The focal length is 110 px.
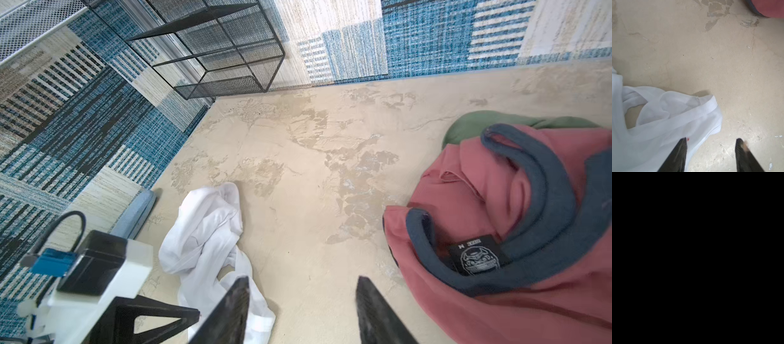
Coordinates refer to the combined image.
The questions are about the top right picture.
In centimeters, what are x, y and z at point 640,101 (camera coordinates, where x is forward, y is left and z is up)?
(18.6, 8.7, -2.2)

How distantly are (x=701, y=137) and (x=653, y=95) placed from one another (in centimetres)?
9.5

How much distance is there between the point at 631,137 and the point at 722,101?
139mm

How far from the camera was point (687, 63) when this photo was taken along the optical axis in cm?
19.8

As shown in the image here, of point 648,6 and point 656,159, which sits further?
point 648,6

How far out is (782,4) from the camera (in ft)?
0.537

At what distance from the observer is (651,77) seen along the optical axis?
192 millimetres

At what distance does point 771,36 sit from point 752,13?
0.196 ft

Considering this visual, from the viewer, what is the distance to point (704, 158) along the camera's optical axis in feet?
0.597

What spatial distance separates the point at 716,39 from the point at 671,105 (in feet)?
0.449

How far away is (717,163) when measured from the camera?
0.182 meters

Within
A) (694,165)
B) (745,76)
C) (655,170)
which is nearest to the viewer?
(655,170)

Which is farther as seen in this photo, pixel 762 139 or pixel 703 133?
pixel 762 139

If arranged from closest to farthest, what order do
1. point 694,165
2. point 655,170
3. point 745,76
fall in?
point 655,170 → point 694,165 → point 745,76

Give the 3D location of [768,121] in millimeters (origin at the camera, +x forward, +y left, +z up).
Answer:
(195, -132, -61)

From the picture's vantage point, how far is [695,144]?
0.526ft

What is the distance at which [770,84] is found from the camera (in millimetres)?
203

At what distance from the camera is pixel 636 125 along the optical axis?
0.564 feet

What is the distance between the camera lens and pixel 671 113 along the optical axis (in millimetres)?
177

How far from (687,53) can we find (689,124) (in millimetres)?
112

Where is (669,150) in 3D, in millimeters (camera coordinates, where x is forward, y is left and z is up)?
(160, 37, -82)

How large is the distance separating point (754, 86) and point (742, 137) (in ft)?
0.291
